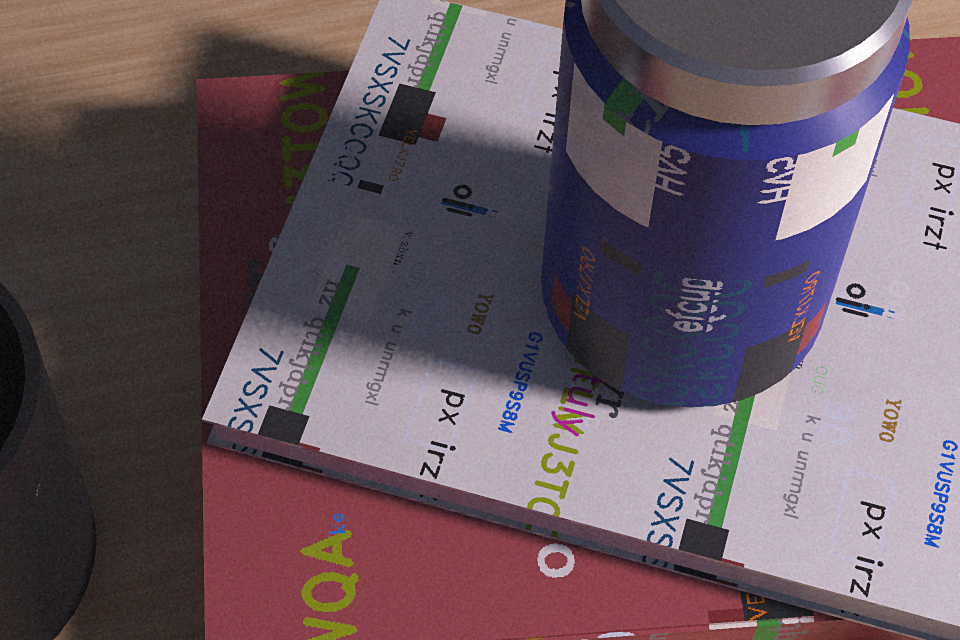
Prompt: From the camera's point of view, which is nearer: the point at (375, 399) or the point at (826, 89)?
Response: The point at (826, 89).

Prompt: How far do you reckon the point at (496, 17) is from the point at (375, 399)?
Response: 11.5 centimeters.

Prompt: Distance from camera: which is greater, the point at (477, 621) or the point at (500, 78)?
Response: The point at (500, 78).

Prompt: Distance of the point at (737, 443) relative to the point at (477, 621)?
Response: 7.0 centimeters.

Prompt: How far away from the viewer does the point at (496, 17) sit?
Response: 49.5 centimeters.

